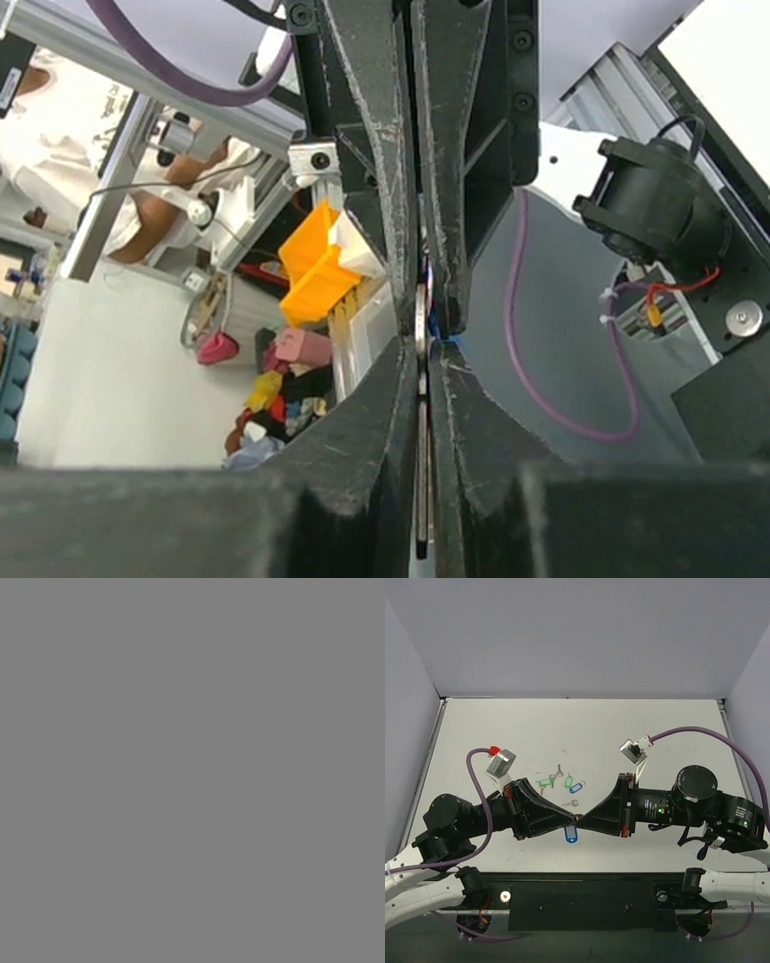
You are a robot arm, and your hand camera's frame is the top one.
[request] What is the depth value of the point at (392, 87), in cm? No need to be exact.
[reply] around 16 cm
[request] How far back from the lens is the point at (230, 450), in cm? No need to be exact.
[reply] around 258 cm
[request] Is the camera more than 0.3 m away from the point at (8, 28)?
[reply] yes
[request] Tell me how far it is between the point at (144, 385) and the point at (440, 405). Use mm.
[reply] around 2669 mm
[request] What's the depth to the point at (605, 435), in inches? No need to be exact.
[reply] around 24 in
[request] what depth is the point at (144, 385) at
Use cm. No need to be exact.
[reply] around 260 cm
